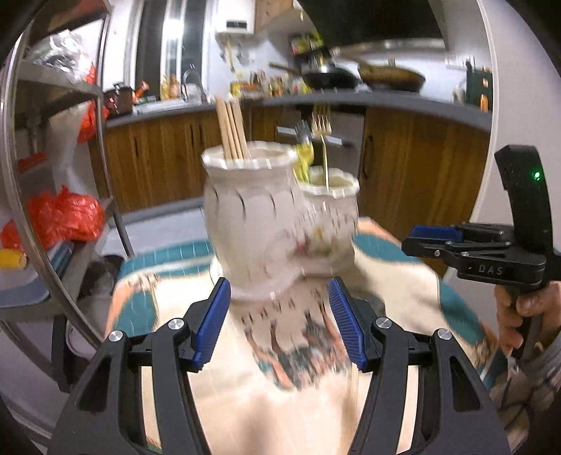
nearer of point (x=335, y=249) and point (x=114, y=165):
point (x=335, y=249)
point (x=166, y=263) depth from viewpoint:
10.1 in
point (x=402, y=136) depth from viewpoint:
19.2 in
